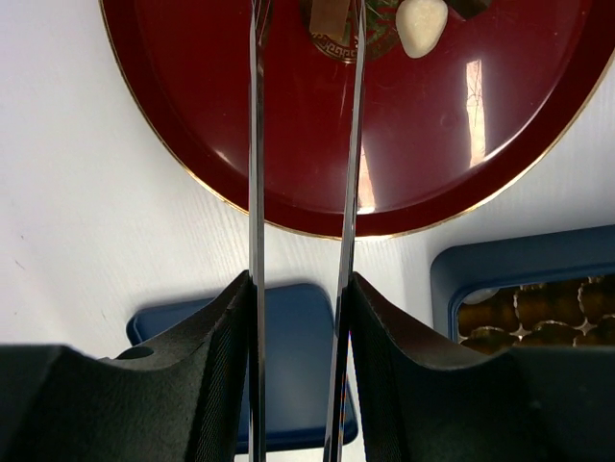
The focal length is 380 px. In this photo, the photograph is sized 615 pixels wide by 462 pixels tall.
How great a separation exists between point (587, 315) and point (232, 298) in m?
0.26

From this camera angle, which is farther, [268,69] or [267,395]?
[267,395]

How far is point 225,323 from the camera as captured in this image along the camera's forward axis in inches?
3.68

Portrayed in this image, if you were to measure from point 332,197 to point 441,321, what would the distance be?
0.12m

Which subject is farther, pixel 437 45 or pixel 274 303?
pixel 274 303

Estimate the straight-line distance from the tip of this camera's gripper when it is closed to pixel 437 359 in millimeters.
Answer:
87

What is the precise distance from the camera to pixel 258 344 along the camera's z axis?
0.13 meters

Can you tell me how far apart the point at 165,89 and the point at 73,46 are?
0.225 ft

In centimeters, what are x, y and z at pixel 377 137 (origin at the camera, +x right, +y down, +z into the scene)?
(4.8, -6.7, 26.2)

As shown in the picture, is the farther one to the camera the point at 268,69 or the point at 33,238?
the point at 33,238

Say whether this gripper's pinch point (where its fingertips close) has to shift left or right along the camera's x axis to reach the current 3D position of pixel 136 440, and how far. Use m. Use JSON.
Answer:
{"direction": "left", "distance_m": 0.019}

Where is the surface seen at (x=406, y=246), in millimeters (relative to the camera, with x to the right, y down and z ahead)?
(77, 11, 297)

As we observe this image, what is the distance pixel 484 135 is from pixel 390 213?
82 mm

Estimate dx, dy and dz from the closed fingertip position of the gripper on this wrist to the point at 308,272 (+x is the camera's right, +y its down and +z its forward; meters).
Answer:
(0.004, 0.014, 0.162)

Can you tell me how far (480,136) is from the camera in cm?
25.6

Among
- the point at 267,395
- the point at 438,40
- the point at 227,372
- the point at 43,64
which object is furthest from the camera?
the point at 267,395

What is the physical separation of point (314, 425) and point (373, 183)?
259 mm

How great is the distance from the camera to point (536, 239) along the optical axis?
28.0cm

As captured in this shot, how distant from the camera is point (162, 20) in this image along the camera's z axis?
0.795 feet

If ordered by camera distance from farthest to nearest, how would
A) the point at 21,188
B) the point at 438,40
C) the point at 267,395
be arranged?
the point at 267,395
the point at 21,188
the point at 438,40

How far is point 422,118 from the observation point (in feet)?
0.84

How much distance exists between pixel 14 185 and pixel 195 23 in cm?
19.6

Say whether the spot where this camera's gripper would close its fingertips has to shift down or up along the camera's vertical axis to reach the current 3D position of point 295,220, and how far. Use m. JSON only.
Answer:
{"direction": "up", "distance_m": 0.027}

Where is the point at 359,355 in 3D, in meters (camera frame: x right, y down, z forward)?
(0.014, 0.033, 0.102)

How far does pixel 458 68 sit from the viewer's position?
0.24m

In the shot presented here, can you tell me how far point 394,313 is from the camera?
99mm

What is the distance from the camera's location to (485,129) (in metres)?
0.25
